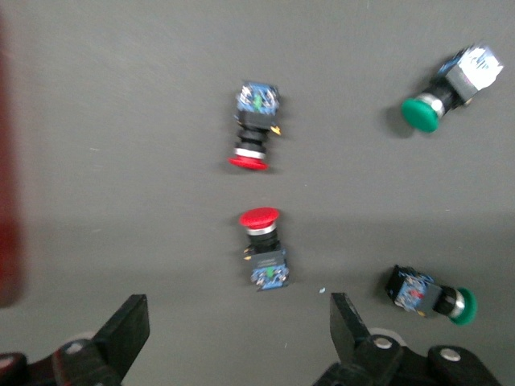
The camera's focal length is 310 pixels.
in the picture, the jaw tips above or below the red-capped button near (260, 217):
Below.
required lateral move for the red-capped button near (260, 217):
Right.
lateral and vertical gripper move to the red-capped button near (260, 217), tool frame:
Right: 10 mm and up: 30 mm.
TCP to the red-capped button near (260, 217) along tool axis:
139 mm.
